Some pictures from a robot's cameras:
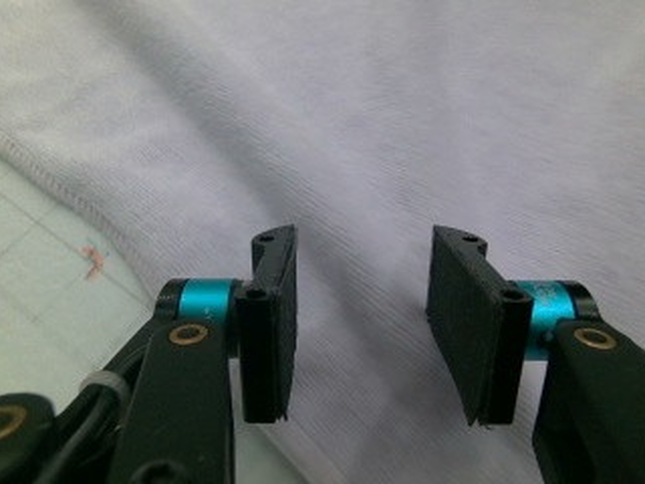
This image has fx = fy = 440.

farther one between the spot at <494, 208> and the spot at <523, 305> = The spot at <494, 208>
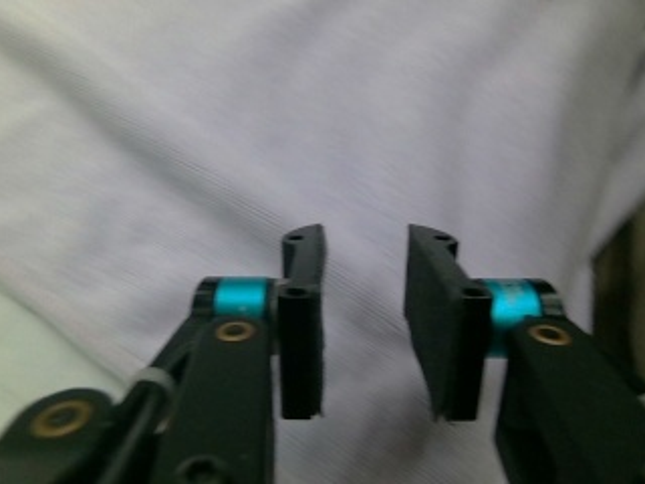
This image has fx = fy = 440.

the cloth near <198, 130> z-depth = 17.1 cm
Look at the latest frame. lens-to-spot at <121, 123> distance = 17.2 cm
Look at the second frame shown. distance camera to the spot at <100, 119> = 17.3 cm
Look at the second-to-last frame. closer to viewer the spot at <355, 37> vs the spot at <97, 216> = The spot at <97, 216>
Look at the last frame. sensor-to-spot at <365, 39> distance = 20.1 cm
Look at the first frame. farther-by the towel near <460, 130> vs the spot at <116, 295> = 2.9 cm
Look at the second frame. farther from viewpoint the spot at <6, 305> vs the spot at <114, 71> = The spot at <114, 71>
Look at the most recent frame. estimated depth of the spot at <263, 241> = 14.6 cm
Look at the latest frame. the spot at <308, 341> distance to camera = 7.8 cm
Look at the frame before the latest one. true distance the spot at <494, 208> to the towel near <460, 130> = 3.3 cm
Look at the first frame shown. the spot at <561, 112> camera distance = 15.7 cm
